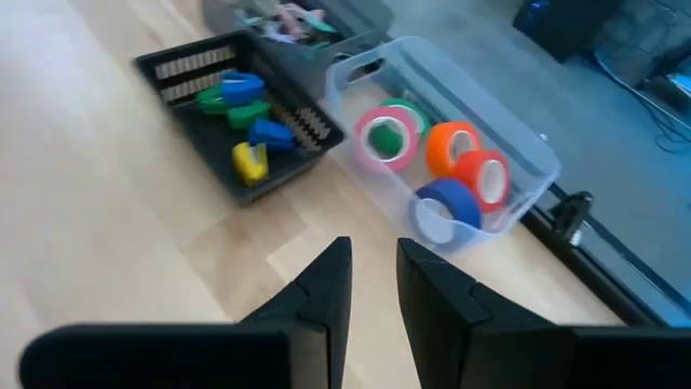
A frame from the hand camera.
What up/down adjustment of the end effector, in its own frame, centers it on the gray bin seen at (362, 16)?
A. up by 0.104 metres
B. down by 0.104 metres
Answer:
A. up by 0.104 metres
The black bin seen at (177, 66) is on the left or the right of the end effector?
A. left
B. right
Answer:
A. left
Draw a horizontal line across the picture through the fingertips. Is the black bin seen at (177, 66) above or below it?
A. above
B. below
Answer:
A. above
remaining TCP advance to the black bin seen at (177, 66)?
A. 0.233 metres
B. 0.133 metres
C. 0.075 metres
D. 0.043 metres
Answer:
A. 0.233 metres
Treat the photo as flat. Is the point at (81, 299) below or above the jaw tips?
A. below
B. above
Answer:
A. below
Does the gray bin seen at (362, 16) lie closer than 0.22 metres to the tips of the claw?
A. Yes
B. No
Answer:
B. No
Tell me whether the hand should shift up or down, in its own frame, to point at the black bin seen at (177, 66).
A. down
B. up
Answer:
B. up
